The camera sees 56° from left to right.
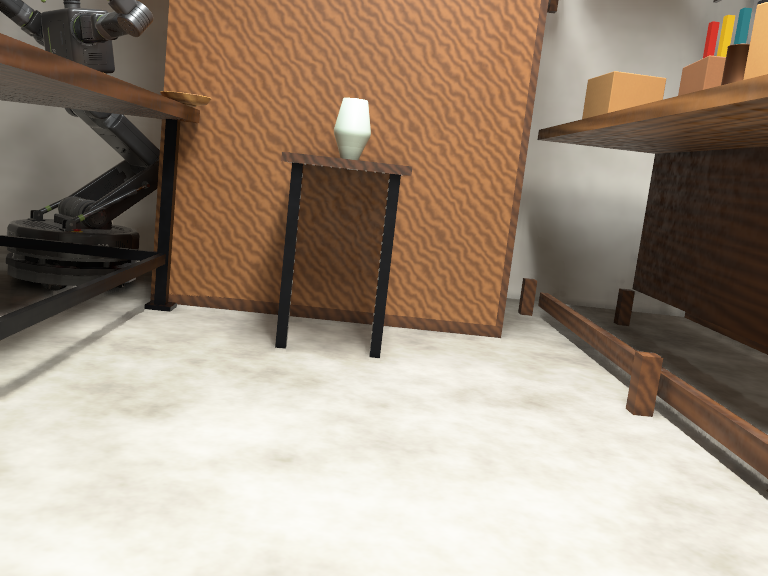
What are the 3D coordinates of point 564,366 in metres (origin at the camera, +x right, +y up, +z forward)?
(0.660, -0.287, 2.628)

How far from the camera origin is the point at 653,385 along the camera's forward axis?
2.108 meters

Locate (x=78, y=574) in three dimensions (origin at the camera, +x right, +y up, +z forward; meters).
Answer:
(-0.439, -0.411, 1.033)

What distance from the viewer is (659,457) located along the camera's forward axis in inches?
70.37

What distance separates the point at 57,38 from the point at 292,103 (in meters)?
0.995

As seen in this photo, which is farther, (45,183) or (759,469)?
(45,183)

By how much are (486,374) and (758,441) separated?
91.5cm

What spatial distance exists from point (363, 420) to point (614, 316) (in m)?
2.472

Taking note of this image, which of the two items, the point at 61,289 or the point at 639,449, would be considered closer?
the point at 639,449

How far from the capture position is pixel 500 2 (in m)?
2.787

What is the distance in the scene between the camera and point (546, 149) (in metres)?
4.000

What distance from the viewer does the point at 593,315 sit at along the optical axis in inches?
151.84

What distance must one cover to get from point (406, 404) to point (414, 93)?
54.42 inches

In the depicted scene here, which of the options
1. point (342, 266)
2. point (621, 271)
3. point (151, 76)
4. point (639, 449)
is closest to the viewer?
point (639, 449)

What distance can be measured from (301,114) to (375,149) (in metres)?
0.321

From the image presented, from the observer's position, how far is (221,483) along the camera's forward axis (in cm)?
137.2

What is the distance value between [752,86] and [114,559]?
1594 mm

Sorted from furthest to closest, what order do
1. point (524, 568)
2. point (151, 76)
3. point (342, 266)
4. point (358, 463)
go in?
point (151, 76), point (342, 266), point (358, 463), point (524, 568)

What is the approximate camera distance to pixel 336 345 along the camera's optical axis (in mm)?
2553

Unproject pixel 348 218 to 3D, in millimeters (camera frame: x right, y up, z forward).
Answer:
(-143, 280, 2901)

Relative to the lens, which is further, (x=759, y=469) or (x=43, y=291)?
(x=43, y=291)

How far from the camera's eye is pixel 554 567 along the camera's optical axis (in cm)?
120.2

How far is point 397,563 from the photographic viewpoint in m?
1.159
